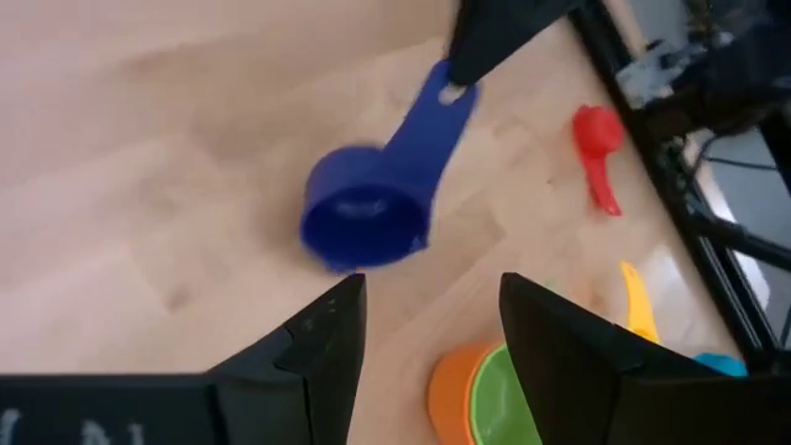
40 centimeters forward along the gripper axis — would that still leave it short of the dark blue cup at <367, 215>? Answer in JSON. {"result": false}
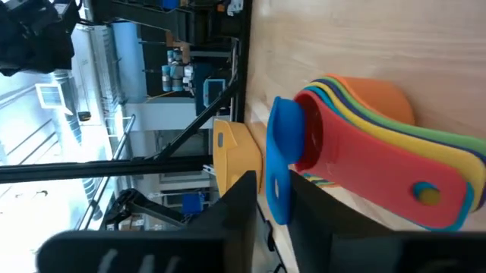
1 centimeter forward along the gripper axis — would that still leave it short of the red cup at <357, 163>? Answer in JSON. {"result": true}
